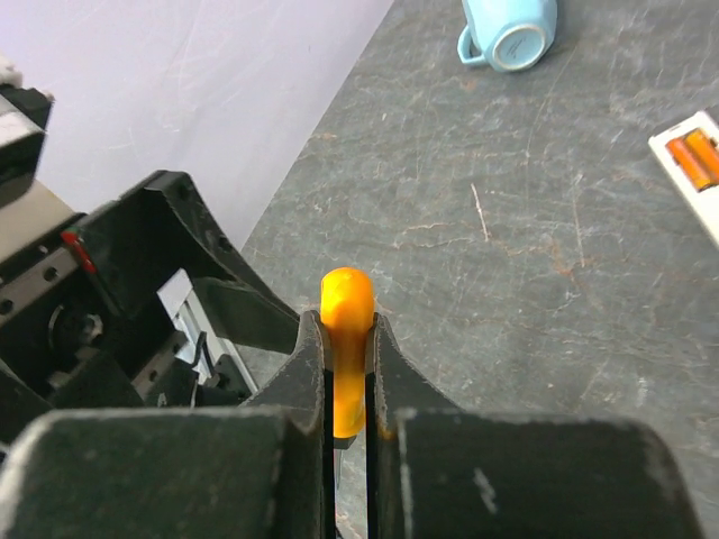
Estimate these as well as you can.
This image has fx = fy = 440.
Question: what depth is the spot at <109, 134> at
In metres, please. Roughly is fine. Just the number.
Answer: 0.61

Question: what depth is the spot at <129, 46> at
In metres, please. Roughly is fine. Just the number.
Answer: 0.58

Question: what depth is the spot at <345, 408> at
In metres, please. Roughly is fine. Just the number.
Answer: 0.15

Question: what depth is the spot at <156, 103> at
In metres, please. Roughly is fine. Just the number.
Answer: 0.63

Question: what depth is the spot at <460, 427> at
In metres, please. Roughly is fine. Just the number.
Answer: 0.03

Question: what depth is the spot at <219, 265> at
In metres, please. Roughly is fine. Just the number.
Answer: 0.22

